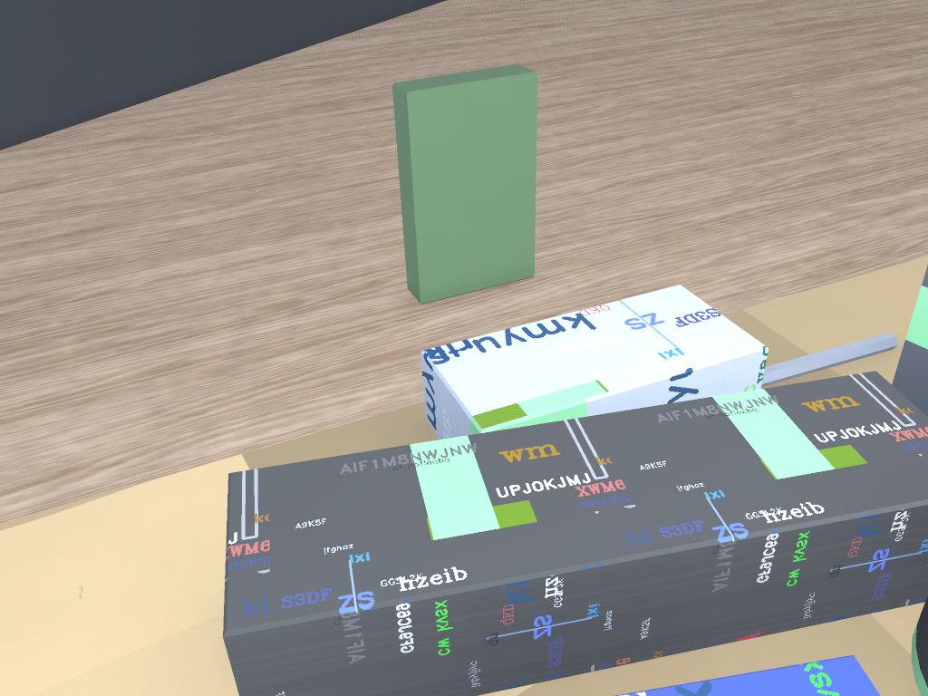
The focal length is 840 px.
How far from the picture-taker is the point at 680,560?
0.576ft

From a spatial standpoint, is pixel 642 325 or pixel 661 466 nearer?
pixel 661 466

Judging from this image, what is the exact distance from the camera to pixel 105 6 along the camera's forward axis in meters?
2.736

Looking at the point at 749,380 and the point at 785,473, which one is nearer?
the point at 785,473

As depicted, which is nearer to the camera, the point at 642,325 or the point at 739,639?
the point at 739,639

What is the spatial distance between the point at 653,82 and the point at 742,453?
2990mm

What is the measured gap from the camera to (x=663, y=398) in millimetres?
244

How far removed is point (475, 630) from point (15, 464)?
1341 millimetres

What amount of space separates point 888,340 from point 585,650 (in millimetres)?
175

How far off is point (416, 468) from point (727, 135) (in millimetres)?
2506

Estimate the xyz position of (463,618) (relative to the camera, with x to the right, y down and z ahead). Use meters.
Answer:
(0.000, 0.055, 0.171)

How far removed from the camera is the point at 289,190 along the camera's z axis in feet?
7.298

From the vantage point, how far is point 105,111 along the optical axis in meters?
2.836

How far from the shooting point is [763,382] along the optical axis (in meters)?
0.277

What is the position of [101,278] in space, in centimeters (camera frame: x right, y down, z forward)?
(-78.6, -15.0, 183.2)

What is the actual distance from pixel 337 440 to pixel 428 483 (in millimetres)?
77

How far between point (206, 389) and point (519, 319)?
1.950 ft

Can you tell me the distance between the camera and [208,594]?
0.212 meters

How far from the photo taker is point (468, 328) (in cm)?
161.2

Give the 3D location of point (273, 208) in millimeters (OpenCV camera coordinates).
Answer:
(-480, -350, 2126)

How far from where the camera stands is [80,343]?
5.282ft
